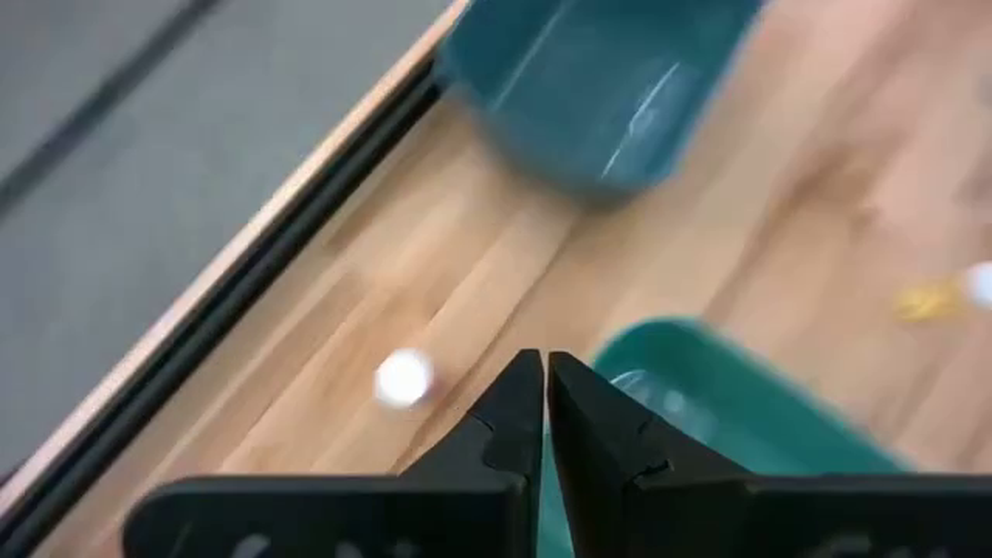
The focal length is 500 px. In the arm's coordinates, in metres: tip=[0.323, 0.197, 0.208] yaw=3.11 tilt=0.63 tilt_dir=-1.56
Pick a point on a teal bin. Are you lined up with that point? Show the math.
Teal bin: at (693, 378)
Going straight down, the gripper lands at: (528, 408)
Error right in the image ~ 0.095 m
Error up in the image ~ 0.015 m
Image right, in the arm's axes = (cos(yaw), sin(yaw)) = (cos(3.11), sin(3.11)) = (-1.000, 0.032)
Image up, in the arm's axes = (-sin(yaw), cos(yaw)) = (-0.032, -1.000)
Move = error right * image right + error up * image up = 0.095 * (-1.000, 0.032) + 0.015 * (-0.032, -1.000) = (-0.095, -0.012) m
New position = tip + move = (0.323, 0.197) + (-0.095, -0.012) = (0.228, 0.185) m
Distance to move = sqrt((-0.095)**2 + (-0.012)**2) = 0.096 m
Lined up (within 0.02 m)? 0.096 >= 0.02, so no
